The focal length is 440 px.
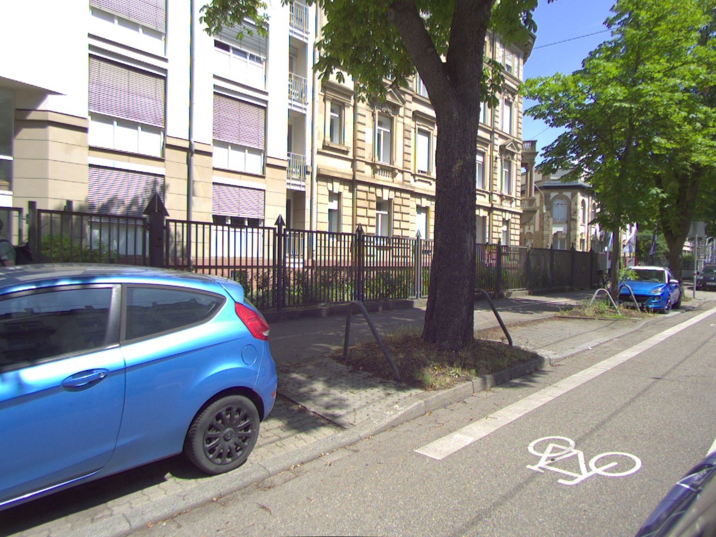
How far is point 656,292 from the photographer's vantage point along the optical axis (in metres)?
14.7

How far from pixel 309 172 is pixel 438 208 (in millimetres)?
11800

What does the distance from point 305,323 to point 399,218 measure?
43.5 feet

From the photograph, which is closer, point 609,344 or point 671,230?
point 609,344

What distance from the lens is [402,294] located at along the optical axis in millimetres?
13373

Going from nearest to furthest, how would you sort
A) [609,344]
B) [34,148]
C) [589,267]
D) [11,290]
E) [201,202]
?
[11,290] < [609,344] < [34,148] < [201,202] < [589,267]

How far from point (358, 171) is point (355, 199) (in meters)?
1.17

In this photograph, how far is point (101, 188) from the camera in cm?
1219

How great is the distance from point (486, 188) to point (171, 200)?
19917mm

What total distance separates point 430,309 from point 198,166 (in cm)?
1046

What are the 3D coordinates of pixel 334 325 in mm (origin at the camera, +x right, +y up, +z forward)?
(-485, -1109, 9062)

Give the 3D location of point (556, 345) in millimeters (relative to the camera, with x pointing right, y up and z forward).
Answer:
(3645, -1363, 8420)

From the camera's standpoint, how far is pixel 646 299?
1469 centimetres

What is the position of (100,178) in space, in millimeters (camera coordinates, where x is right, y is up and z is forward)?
(-7287, 2455, 12194)

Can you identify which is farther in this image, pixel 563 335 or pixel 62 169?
pixel 62 169

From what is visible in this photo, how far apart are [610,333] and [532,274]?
30.3 feet

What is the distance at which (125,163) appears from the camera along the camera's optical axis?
12.6m

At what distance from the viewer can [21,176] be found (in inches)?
437

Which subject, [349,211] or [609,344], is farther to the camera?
[349,211]

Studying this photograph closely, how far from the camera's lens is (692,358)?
7.53m

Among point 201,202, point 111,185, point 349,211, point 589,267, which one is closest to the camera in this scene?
point 111,185

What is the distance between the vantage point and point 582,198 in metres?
40.4

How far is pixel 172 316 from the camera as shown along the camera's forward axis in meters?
3.52
